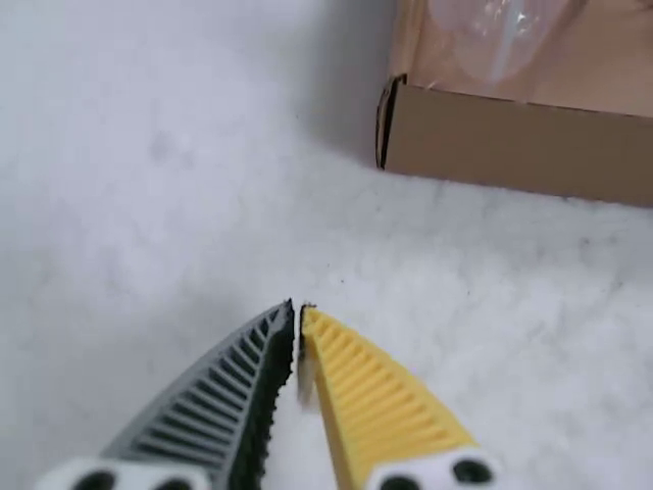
Give me the depth of the spot at pixel (556, 273). In cm, please.
That's 17.0 cm.
The spot at pixel (163, 421) and the spot at pixel (150, 274): which is further from the camera?
The more distant is the spot at pixel (150, 274).
Tell me the distance between the camera and the spot at pixel (70, 66). In cm, please.
Its depth is about 22.1 cm.
Estimate the camera's range to the spot at pixel (503, 298). In cm, please.
Estimated at 16.6 cm.
I want to know how far the spot at pixel (340, 18) is from the camera. In cm, please.
Close to 23.1 cm.
I want to know how far the spot at pixel (150, 274) is from the spot at pixel (92, 433). In cm, please.
~5.6 cm
